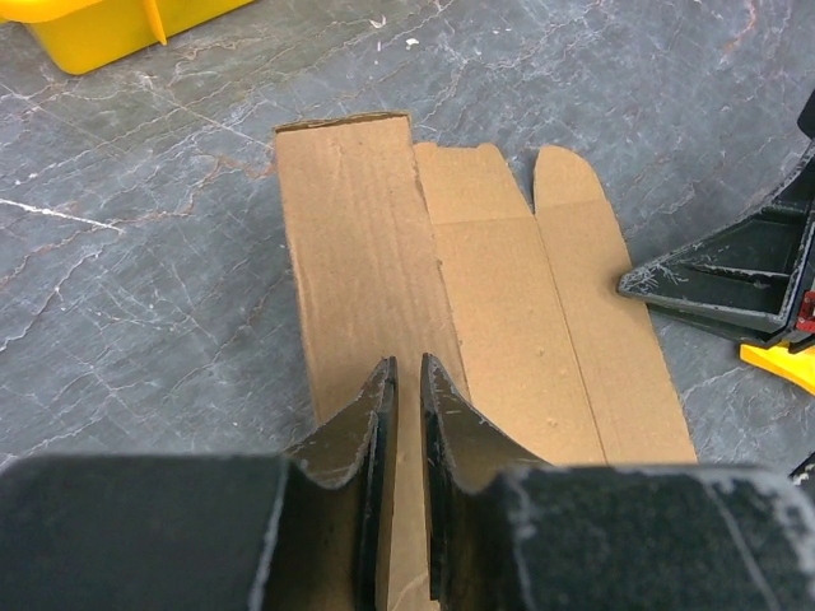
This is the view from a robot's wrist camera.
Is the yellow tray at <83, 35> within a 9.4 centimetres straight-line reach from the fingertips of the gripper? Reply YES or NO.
NO.
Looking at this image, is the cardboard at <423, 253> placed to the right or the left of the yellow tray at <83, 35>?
Right.
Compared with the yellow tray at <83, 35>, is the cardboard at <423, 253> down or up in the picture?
Down.
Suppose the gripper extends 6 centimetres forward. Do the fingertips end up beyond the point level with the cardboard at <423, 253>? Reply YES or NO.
YES.
